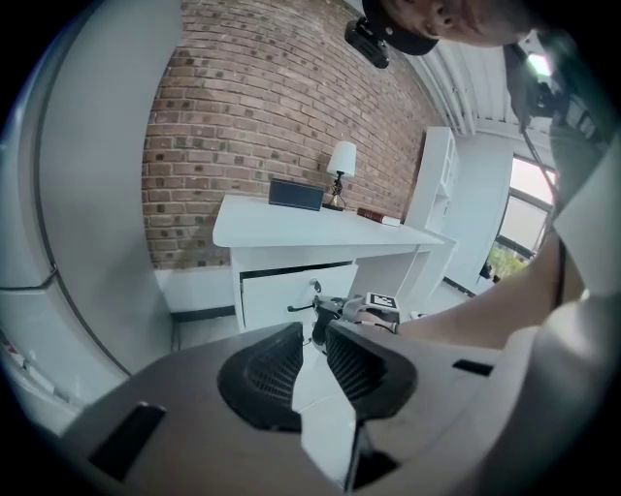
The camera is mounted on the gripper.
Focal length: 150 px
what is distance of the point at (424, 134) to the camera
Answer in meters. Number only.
1.204

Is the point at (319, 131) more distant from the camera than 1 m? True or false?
false

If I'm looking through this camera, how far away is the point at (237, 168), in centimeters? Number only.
59.7

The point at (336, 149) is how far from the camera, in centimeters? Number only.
70.4

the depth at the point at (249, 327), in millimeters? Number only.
312

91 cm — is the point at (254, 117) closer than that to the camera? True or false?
true

